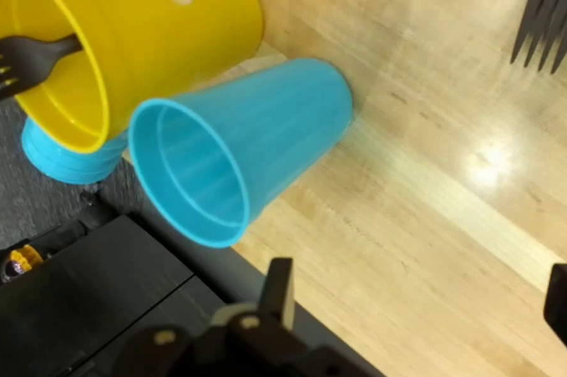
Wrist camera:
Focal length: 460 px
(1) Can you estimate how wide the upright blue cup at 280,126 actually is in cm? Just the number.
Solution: 6.4
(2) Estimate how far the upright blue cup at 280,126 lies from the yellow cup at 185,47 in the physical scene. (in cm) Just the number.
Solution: 7.0
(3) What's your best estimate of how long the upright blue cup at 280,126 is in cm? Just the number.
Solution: 11.9
